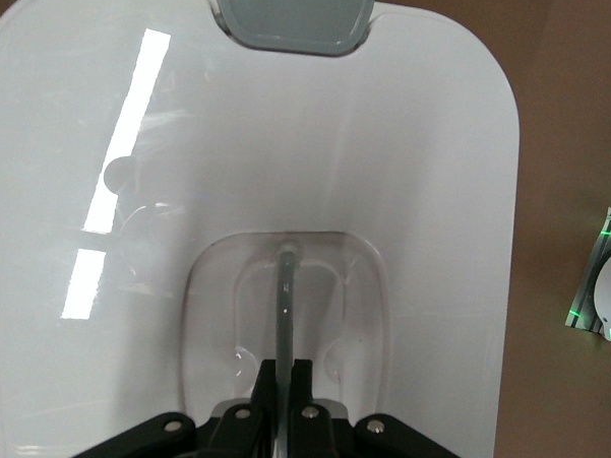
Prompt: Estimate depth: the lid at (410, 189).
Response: Around 17.6 cm.

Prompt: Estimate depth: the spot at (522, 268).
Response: Around 57.1 cm.

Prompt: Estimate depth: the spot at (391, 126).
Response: Around 16.8 cm.

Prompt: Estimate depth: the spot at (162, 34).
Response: Around 14.6 cm.

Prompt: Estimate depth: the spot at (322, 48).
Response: Around 15.6 cm.

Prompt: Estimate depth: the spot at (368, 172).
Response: Around 17.4 cm.

